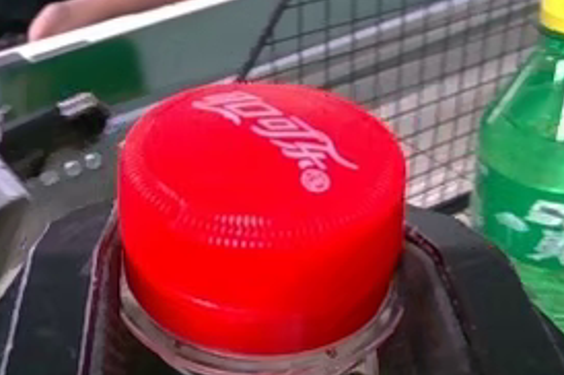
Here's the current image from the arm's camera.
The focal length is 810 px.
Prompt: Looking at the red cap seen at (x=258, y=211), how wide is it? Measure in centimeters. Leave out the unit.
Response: 2.7

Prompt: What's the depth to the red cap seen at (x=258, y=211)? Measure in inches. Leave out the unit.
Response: 2.9

